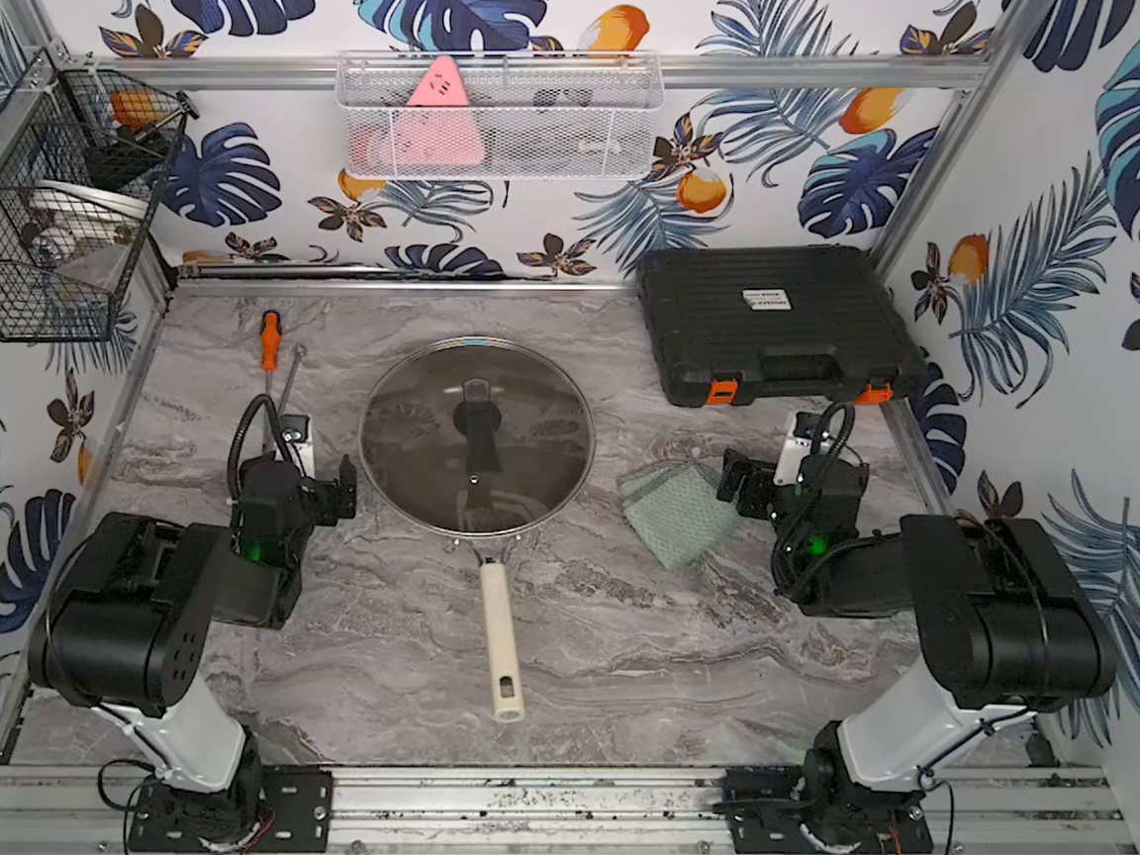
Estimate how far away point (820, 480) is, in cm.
75.3
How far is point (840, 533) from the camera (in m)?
0.761
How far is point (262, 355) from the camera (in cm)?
113.3
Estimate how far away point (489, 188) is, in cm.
112.0
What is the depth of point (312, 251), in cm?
127.0
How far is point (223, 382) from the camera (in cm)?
111.7
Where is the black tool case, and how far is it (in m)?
(795, 317), 1.110 m
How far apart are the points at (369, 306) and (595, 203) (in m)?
0.397
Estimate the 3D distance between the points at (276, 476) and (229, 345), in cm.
46.1
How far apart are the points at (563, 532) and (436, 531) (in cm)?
18.8
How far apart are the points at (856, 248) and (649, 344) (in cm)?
38.5
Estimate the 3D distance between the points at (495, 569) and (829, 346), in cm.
58.8
